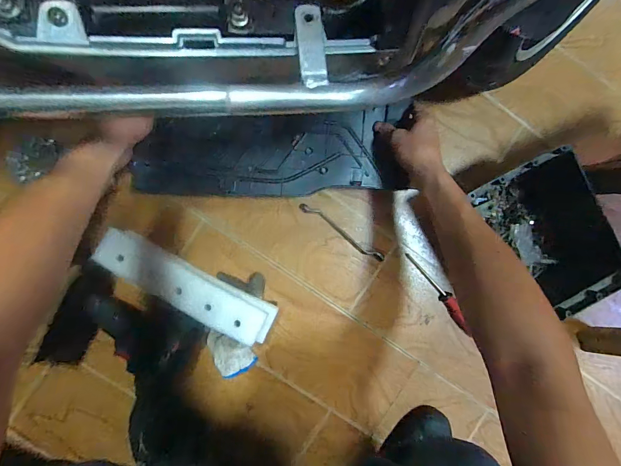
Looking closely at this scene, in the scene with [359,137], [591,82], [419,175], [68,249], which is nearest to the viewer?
[68,249]

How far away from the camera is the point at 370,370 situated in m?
0.616

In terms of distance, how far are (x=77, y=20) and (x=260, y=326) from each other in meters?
0.426

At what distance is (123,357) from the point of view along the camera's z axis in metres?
0.573

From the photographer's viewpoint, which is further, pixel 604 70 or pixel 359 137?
pixel 604 70

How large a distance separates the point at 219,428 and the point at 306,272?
0.942 ft

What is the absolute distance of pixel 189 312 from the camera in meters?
0.569

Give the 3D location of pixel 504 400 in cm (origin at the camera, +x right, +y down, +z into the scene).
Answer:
(18.0, 15.4, 31.2)

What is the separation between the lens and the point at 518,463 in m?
0.279

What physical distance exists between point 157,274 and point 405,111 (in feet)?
1.501

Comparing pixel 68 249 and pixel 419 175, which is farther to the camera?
pixel 419 175

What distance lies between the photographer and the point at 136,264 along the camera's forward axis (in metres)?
0.569

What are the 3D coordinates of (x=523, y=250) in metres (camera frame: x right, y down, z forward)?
(0.355, 0.029, 0.559)

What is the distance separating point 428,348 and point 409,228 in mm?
214

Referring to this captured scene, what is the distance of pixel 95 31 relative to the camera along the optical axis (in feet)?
0.894

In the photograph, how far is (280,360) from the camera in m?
0.607

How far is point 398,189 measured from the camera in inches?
23.36

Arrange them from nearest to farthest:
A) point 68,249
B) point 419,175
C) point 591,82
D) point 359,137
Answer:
point 68,249 < point 419,175 < point 359,137 < point 591,82

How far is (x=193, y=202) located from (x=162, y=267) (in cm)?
11.3

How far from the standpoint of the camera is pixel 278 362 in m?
0.607

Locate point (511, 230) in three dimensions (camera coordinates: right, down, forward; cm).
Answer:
(33.6, -0.5, 56.4)

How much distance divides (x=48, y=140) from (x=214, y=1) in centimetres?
36.6

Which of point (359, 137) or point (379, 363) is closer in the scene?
point (359, 137)
